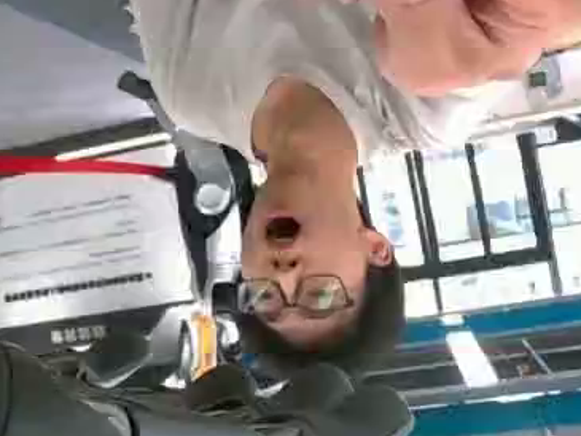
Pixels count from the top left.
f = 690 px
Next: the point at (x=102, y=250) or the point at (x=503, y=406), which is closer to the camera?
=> point at (x=503, y=406)
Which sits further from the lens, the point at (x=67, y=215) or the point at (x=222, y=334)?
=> point at (x=67, y=215)
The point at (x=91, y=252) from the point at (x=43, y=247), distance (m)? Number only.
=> 0.44
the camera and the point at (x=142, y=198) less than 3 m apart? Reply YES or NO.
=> NO
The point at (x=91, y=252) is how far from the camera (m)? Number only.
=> 6.17
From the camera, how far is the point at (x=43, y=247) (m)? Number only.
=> 6.13
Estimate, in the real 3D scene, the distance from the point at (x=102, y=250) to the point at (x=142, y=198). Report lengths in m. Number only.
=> 0.60
